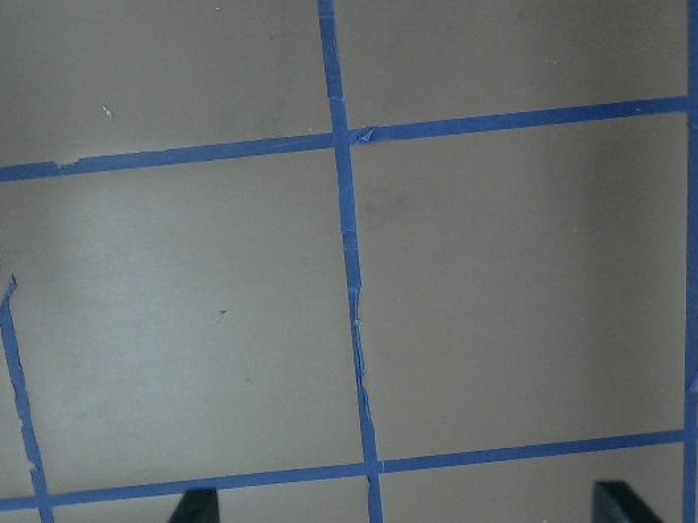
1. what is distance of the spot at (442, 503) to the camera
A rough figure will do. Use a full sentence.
The spot at (442, 503) is at a depth of 459 millimeters.
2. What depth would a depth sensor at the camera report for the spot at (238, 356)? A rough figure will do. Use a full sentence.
From where the picture was taken, the spot at (238, 356) is about 437 millimeters away.
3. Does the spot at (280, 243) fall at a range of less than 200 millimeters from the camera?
Nope.
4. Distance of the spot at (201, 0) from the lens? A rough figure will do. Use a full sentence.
From the lens, the spot at (201, 0) is about 393 millimeters away.
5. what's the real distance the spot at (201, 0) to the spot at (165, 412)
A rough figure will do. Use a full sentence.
The Euclidean distance from the spot at (201, 0) to the spot at (165, 412) measures 284 millimeters.
